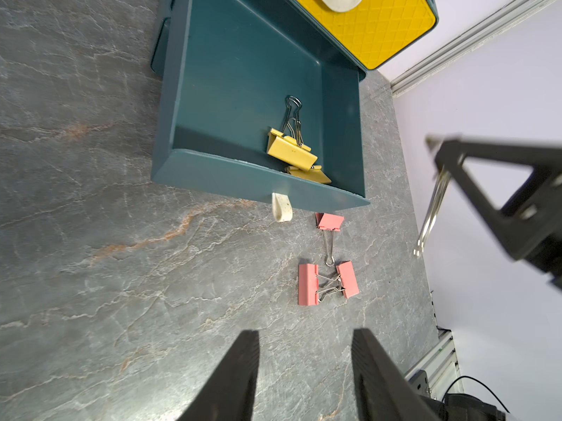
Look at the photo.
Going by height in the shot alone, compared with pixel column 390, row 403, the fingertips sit higher.
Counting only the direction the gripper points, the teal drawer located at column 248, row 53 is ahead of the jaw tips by 21.8cm.
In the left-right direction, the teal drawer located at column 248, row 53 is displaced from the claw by 5.4cm to the left.
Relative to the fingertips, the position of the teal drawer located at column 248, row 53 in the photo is higher.
